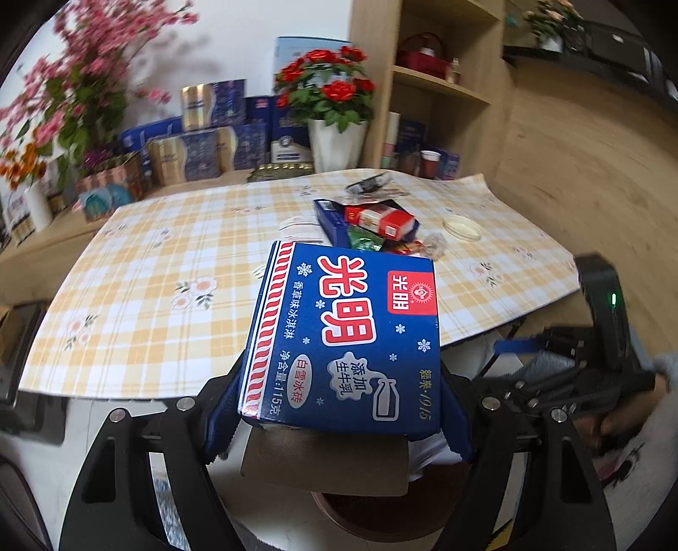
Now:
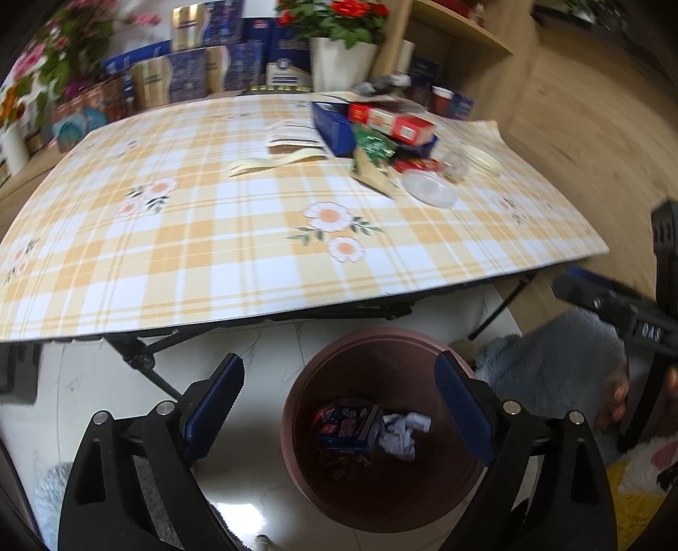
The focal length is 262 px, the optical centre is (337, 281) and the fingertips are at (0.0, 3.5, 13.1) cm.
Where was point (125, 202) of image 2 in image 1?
[176, 296]
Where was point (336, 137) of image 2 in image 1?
[336, 240]
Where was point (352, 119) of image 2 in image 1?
[348, 220]
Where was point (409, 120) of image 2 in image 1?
[391, 219]
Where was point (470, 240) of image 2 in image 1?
[442, 313]
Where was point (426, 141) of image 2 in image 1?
[408, 231]
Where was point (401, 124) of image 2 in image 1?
[385, 224]
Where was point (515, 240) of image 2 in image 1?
[485, 303]
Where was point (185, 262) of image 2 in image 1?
[237, 349]
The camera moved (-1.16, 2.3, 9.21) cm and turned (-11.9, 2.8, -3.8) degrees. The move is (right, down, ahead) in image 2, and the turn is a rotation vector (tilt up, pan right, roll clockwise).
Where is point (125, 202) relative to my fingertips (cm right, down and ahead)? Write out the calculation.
In image 1: (176, 296)
Lens distortion: too large to triangulate
Depth by eye: about 18.4 cm
Right of the camera: about -20.7 cm
Down from the camera: about -7.7 cm
Offset = (right, down, depth) - fingertips = (-20.7, -7.7, 18.4) - (0.0, 3.5, 13.1) = (-20.7, -11.2, 5.3) cm
If I closed now, would that point be between the fingertips? no
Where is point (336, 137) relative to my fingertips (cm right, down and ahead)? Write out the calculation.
In image 1: (336, 240)
Lens distortion: too large to triangulate
Depth by eye: about 26.5 cm
Right of the camera: about -0.1 cm
Down from the camera: about -16.3 cm
Offset = (right, down, depth) - fingertips = (-0.1, -16.3, 26.5) - (0.0, 3.5, 13.1) = (-0.1, -19.8, 13.4) cm
If I closed now, would that point be between the fingertips? no
